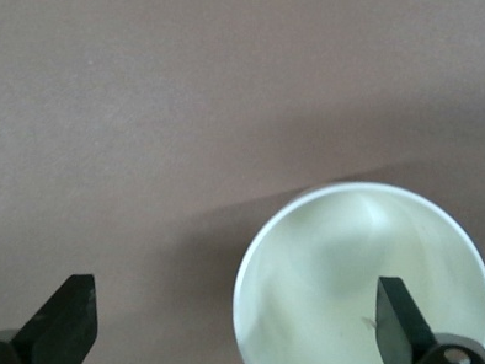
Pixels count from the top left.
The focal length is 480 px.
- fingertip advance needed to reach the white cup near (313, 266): 5.0 cm
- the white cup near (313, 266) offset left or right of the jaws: 3.2 cm to the right
